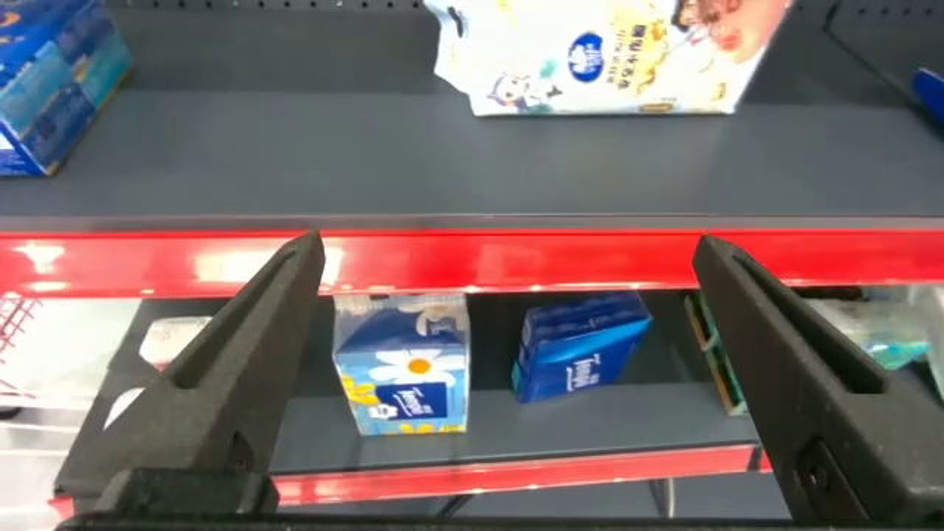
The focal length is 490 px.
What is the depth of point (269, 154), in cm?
33.0
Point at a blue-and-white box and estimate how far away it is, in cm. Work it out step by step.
Pixel: (401, 362)
Endpoints: (335, 366), (468, 363)
Size in pixels = √((468 - 335)² + (366 - 363)²) = 133 px
Actual size ≈ 13.6 cm
Depth = focal length · actual size / size in pixels = 490 · 13.6 / 133 = 50.1 cm
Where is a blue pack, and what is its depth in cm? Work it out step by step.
Pixel: (581, 347)
Endpoints: (519, 358), (647, 330)
Size in pixels = √((647 - 519)² + (358 - 330)²) = 131 px
Actual size ≈ 16.1 cm
Depth = focal length · actual size / size in pixels = 490 · 16.1 / 131 = 60.2 cm
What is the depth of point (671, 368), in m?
0.714
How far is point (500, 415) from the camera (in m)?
0.659
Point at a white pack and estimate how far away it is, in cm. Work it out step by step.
Pixel: (605, 59)
Endpoints: (437, 58), (761, 58)
Size in pixels = 761 - 437 = 324 px
Actual size ≈ 24.3 cm
Depth = focal length · actual size / size in pixels = 490 · 24.3 / 324 = 36.8 cm
